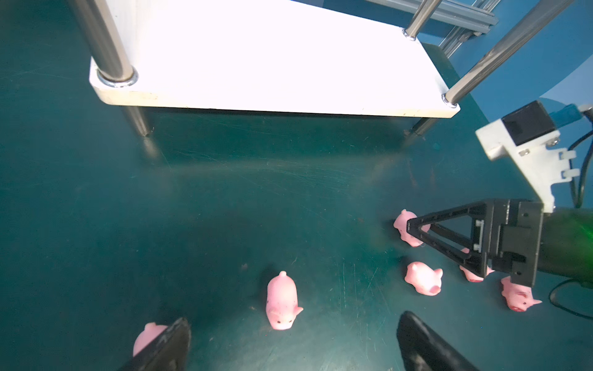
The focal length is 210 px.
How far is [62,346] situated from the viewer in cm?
16.0

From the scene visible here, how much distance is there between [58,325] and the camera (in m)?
0.163

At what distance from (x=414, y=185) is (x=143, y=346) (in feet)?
1.276

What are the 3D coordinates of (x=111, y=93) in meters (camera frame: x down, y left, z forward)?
(-0.090, 0.157, 0.181)

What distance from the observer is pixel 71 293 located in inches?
6.80

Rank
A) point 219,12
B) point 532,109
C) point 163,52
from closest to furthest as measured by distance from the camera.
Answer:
point 532,109 → point 163,52 → point 219,12

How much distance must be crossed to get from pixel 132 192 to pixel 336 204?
235mm

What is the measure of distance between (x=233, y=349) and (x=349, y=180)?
23.8 centimetres

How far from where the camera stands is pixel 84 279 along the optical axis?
0.178m

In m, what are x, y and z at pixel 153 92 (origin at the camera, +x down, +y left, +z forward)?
(-0.095, 0.127, 0.190)

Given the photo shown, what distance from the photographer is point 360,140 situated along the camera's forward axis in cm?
34.4

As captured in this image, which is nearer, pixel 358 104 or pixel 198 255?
pixel 198 255

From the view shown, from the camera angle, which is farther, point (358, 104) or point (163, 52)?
point (358, 104)

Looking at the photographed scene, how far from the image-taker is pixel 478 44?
0.540 m

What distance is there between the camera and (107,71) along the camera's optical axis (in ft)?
0.565

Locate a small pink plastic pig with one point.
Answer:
[148, 335]

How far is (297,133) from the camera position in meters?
0.309

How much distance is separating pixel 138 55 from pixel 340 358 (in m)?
0.344
